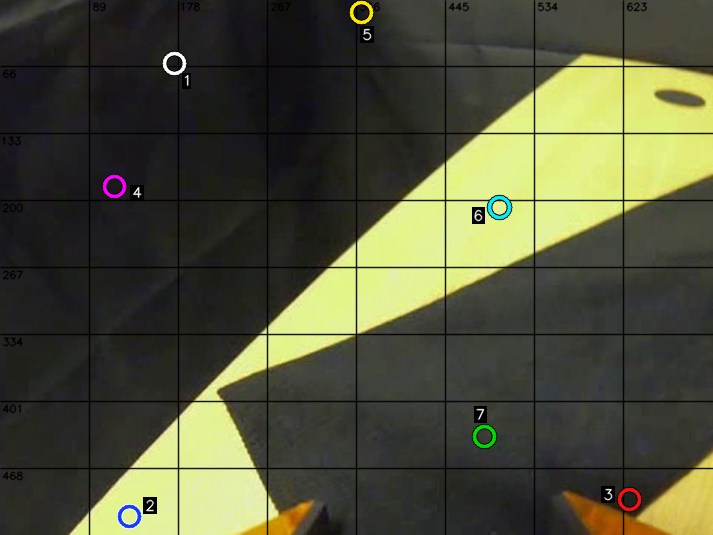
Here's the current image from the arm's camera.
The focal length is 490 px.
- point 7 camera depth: 13.8 cm
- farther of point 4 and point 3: point 4
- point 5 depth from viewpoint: 62.2 cm
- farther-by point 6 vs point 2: 10.1 cm
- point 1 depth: 44.7 cm
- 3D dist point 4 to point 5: 45.6 cm
